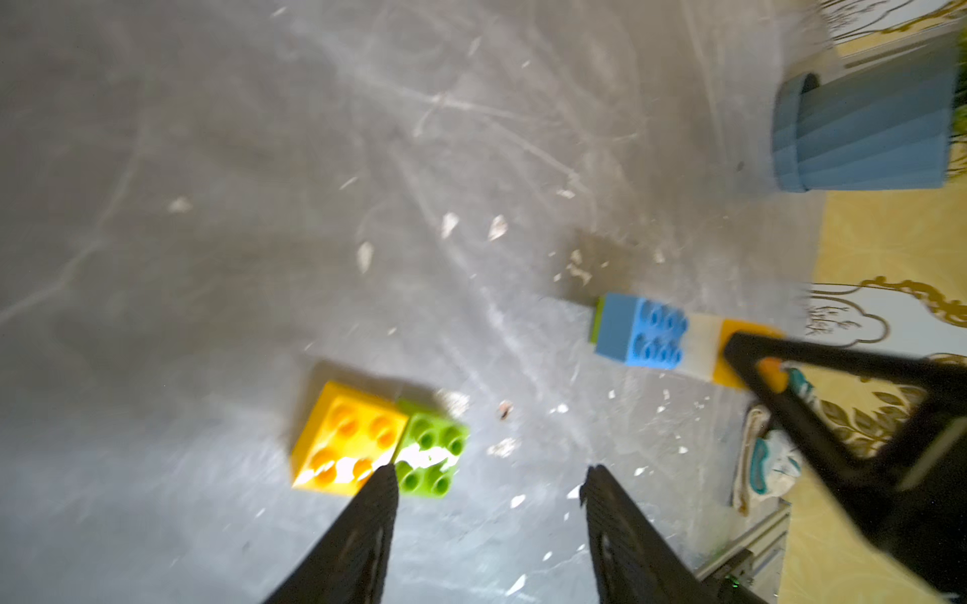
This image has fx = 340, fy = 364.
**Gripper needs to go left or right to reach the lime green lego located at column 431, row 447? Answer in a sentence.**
For the lime green lego located at column 431, row 447, it's left.

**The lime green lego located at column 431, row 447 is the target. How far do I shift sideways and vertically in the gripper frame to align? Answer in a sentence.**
The alignment correction needed for the lime green lego located at column 431, row 447 in gripper coordinates is 2.4 cm left and 3.2 cm down.

